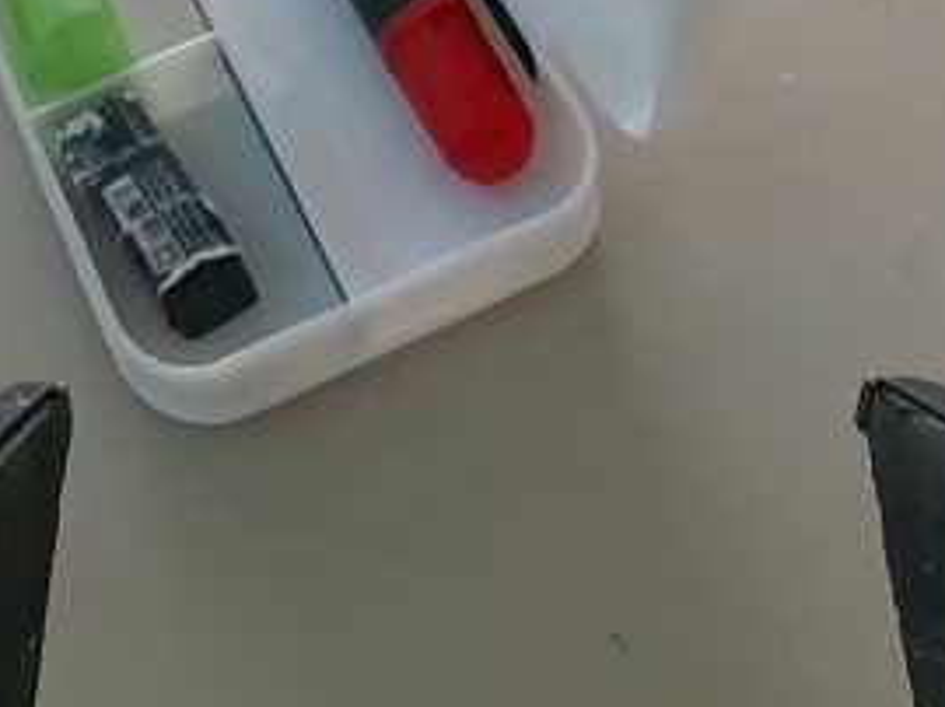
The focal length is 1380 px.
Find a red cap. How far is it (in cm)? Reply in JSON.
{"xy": [456, 82], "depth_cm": 23.6}
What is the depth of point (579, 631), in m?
0.21
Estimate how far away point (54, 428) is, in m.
0.12
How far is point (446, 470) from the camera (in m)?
0.22
